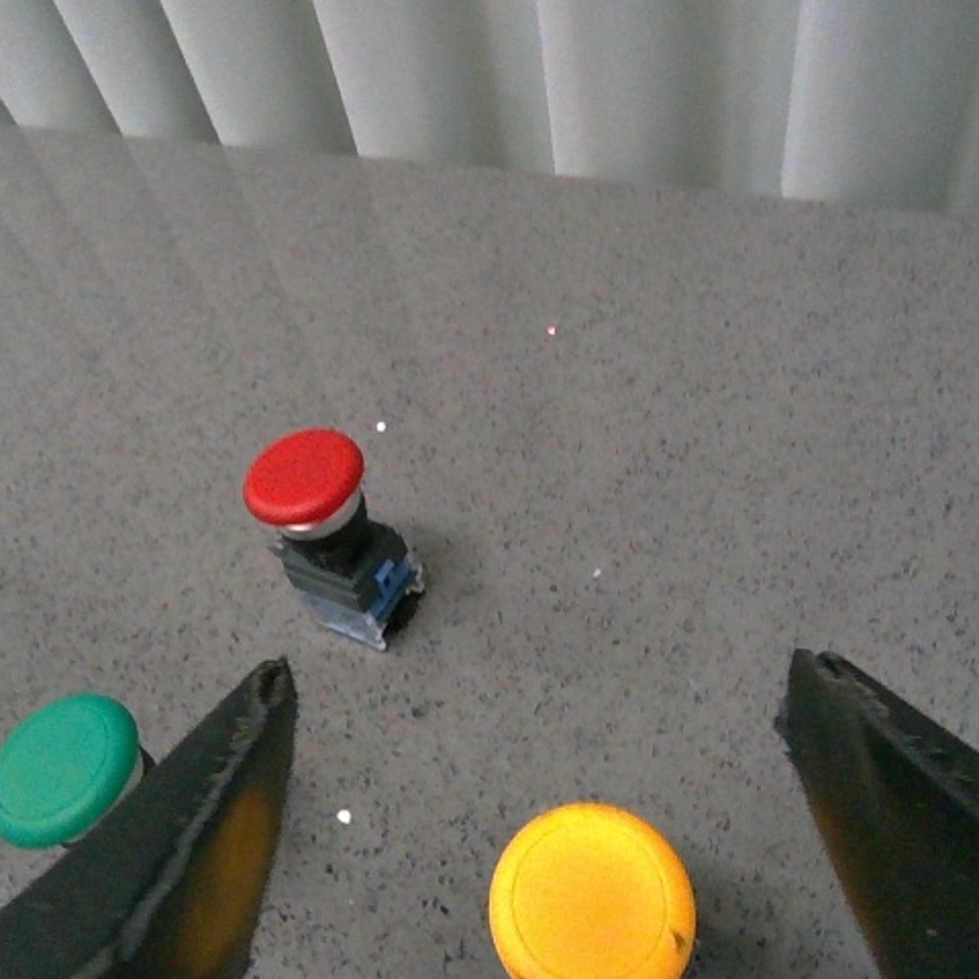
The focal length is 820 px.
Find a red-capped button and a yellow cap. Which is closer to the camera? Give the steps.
Red-capped button: at (304, 478), depth ≈ 25.7 cm
Yellow cap: at (594, 902), depth ≈ 15.4 cm
Comparison: 15.4 < 25.7
Closer to the camera: yellow cap
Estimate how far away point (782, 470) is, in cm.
31.0
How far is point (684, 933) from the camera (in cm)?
14.7
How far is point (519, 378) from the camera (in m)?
0.377
